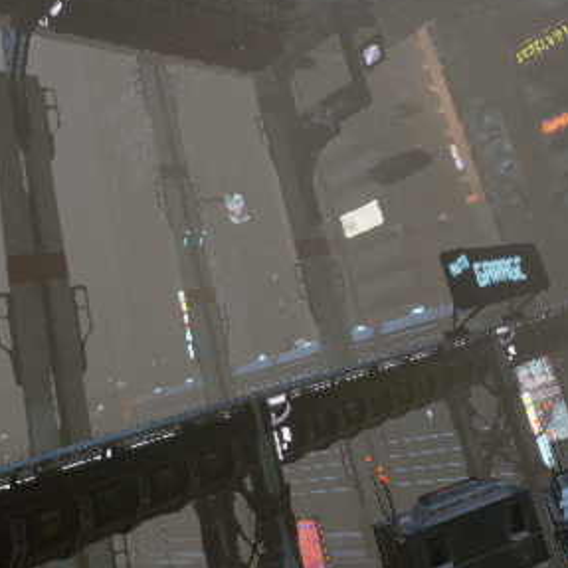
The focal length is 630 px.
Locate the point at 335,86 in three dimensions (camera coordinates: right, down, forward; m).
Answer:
(5.44, -20.83, 63.21)

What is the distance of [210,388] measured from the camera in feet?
138

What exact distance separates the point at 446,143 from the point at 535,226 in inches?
980

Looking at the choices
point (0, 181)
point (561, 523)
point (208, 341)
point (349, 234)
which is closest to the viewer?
point (561, 523)

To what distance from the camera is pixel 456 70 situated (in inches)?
2085

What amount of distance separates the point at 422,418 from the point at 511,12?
3218 cm

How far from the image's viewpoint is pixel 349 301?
5348cm

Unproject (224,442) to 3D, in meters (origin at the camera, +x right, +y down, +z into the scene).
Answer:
(-1.46, 3.85, 17.23)

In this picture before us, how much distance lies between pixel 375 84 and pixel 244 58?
121 ft

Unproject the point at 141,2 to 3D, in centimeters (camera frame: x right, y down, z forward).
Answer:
(-600, -1193, 2537)

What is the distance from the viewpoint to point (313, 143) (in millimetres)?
35256

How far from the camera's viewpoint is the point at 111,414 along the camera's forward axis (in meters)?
79.3

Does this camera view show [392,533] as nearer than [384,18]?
Yes

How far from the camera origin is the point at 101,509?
1425cm

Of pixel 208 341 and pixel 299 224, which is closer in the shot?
pixel 299 224

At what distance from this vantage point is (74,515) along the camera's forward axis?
1385cm

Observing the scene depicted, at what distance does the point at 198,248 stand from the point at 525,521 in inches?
1342

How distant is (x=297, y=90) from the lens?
56.4m

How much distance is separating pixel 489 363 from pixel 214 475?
1371cm

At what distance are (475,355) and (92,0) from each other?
21052 millimetres

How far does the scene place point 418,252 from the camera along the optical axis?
61575mm

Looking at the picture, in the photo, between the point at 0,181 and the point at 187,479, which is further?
the point at 0,181

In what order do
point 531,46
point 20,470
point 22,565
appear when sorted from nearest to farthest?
1. point 20,470
2. point 22,565
3. point 531,46
